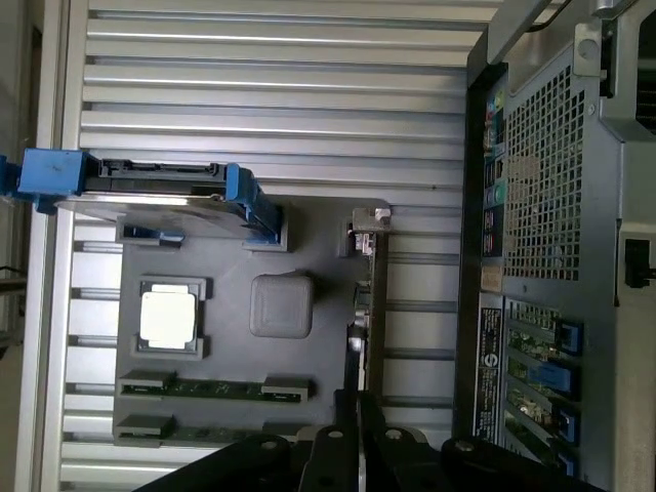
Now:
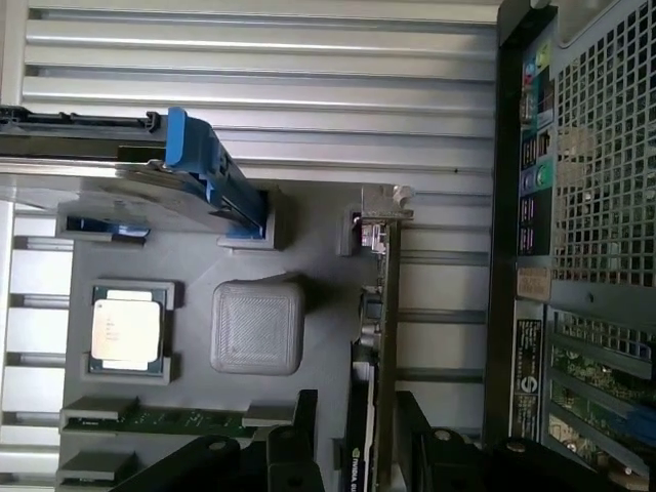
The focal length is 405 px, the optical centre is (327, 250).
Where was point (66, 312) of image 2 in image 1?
[116, 302]
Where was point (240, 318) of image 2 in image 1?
[270, 298]
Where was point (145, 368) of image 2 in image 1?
[182, 347]
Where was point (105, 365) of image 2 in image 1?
[150, 344]
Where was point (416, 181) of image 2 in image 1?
[401, 196]
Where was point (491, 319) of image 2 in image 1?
[461, 308]
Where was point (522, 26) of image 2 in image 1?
[482, 74]
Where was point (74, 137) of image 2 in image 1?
[162, 180]
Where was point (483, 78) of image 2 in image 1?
[456, 111]
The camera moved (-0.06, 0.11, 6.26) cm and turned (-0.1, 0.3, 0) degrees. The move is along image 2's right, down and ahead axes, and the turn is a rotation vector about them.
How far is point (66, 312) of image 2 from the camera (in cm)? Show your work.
Match in image 1: (116, 302)
Lens distortion: small
With the camera's turn undone = (116, 302) rotated by (0.1, -0.3, 0) degrees = (113, 301)
Disparity in x = 113 - 66 = 47 px
Pixels from centre = 113 - 327 = -214 px
Depth = (focal length · move right - pixels from centre · move ahead) / disparity = (405 · (-0.06) - (-214) · 6.26) / 47 = (-24.3 - (-1339.64)) / 47 = 1315.34 / 47 = 28.0 cm
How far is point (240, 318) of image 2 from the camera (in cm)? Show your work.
Match in image 1: (270, 298)
Lens distortion: small
With the camera's turn undone = (270, 298) rotated by (0.1, -0.3, 0) degrees = (268, 297)
Disparity in x = 268 - 240 = 28 px
Pixels from centre = 268 - 327 = -59 px
Depth = (focal length · move right - pixels from centre · move ahead) / disparity = (405 · (-0.06) - (-59) · 6.26) / 28 = (-24.3 - (-369.34)) / 28 = 345.04 / 28 = 12.3 cm
